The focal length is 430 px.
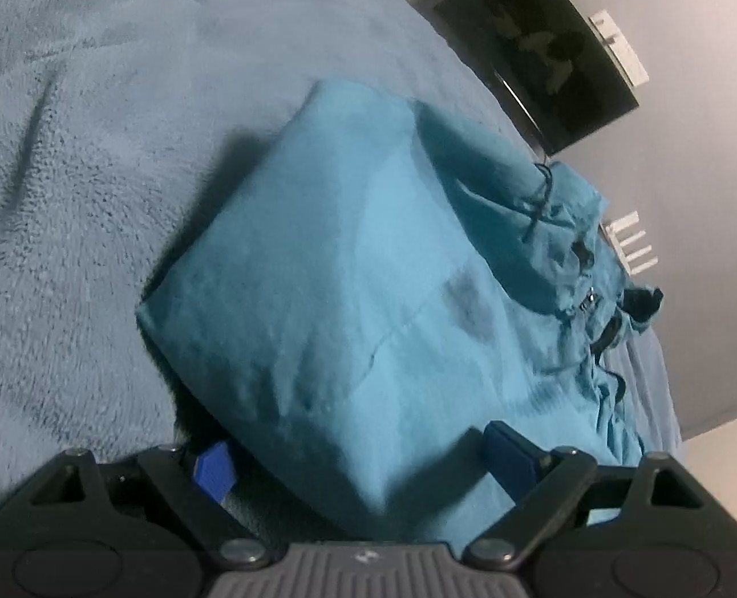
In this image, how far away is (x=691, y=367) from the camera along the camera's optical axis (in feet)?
6.26

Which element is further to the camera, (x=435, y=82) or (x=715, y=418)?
(x=715, y=418)

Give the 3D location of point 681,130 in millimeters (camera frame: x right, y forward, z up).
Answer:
(1407, 1411, 785)

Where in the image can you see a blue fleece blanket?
(42, 171)

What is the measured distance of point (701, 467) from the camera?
6.019 ft

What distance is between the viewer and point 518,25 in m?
1.33

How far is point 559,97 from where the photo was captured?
144.0cm

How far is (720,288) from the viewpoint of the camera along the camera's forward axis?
1652 millimetres

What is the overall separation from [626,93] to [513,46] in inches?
19.23

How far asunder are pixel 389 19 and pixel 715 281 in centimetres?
211.5

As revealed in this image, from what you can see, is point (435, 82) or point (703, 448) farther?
point (703, 448)

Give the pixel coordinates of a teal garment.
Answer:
[356,285]

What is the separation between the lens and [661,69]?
1.32 metres

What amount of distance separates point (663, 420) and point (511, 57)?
1394mm

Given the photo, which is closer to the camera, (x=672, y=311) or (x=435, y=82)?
(x=435, y=82)

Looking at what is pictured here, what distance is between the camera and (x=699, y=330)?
179.8 centimetres

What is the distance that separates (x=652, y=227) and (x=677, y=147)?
1.353 feet

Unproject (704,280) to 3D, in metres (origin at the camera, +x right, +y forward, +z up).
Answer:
(1.719, 1.671, 0.131)

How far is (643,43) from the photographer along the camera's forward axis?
4.254ft
